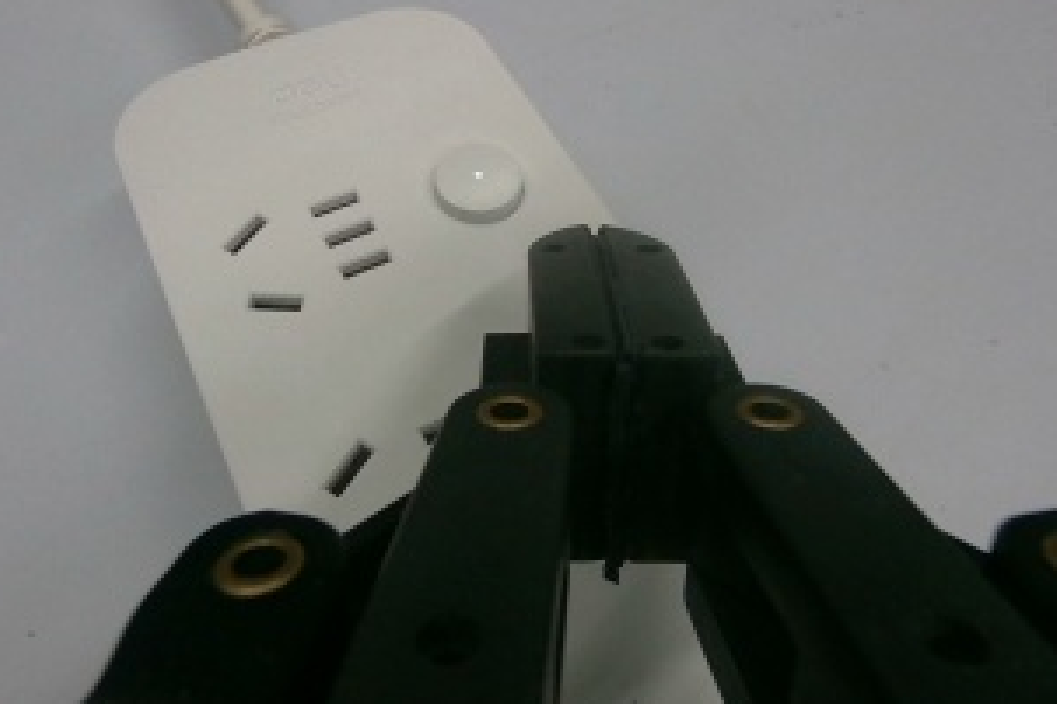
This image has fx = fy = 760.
Query: Is the round button too wide to fit in the gripper, which opens to 2.5 centimeters? Reply YES or NO.
Result: NO
Query: Imagine sliding the power strip at 348,166 to where the round button at 477,173 is: how far left/right, up/down and forward/back does it go, by the camera's axes? In cm, please.
Result: 2.1 centimeters to the right; 0.1 centimeters down; 0.1 centimeters back
